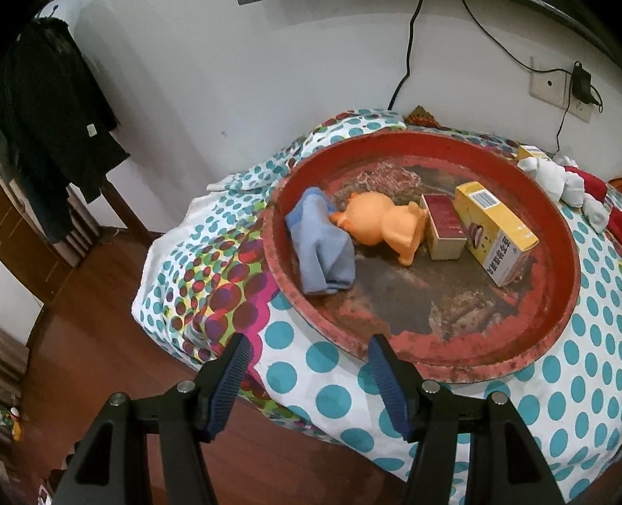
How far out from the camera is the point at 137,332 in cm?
98.4

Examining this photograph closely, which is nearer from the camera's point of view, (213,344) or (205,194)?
(213,344)

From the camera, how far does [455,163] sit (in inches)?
11.90

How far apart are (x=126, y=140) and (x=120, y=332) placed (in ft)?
3.205

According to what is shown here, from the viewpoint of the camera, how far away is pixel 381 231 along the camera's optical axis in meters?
0.202

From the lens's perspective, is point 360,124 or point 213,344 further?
point 360,124

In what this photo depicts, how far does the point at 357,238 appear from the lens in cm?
21.3

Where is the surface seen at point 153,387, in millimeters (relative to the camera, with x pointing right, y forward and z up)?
(-680, 788, -565)

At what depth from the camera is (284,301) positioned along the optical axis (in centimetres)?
20.9

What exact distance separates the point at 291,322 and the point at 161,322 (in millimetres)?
332

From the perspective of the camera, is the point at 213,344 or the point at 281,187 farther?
the point at 281,187

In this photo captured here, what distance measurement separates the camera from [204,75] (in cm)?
47.7

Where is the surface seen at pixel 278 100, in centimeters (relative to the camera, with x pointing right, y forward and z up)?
(-7.3, 49.7, 35.6)

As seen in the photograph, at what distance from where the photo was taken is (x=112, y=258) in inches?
58.04

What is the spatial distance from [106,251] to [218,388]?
7.447 feet

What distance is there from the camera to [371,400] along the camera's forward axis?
0.466 feet

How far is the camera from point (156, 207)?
1.069m

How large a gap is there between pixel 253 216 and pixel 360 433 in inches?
16.91

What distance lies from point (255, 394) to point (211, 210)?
19.82 inches

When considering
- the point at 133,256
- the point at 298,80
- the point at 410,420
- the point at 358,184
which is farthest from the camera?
the point at 133,256

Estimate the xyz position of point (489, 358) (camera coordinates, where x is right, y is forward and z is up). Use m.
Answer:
(0.133, 0.135, -0.076)

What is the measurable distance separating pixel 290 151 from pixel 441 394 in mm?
537

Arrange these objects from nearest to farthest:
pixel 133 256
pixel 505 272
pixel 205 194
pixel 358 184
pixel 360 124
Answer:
pixel 505 272
pixel 358 184
pixel 360 124
pixel 205 194
pixel 133 256
